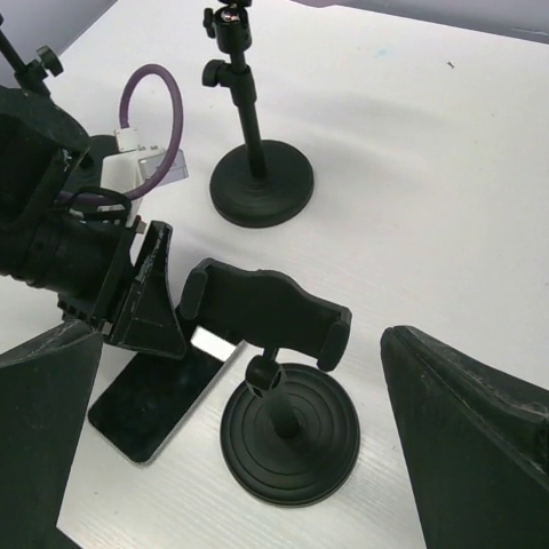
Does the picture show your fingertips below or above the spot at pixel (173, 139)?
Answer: below
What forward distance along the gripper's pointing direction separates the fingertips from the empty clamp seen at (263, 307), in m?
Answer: approx. 0.054 meters
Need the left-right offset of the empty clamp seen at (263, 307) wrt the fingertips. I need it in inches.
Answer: 0.4 inches to the right
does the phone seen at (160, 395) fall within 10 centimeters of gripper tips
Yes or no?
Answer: no
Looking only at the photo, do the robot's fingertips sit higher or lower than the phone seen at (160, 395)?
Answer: higher
